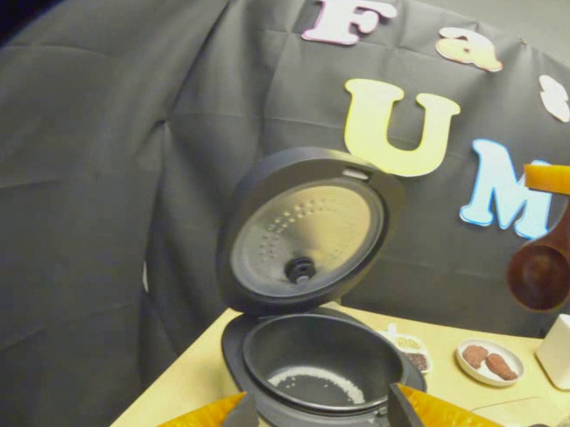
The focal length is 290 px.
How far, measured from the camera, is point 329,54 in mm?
802

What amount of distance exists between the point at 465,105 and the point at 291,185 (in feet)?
2.643

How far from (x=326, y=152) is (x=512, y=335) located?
103.3cm

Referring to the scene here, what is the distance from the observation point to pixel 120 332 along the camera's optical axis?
68.1 centimetres

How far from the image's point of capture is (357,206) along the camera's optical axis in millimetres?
351

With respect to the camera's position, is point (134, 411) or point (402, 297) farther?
point (402, 297)

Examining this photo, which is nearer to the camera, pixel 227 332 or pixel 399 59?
pixel 227 332

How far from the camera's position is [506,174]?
0.689m

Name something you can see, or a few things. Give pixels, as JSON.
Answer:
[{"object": "wooden spoon", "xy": [545, 262]}]

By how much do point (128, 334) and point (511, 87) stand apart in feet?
5.233

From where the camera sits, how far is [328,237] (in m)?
0.379

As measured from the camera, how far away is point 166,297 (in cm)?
91.2

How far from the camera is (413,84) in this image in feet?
2.457

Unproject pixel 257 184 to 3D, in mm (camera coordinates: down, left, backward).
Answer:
(-32, 26, -263)

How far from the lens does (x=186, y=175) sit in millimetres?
861

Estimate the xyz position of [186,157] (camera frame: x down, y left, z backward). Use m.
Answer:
(-0.215, 0.317, -0.855)

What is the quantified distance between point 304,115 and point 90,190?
2.135 feet
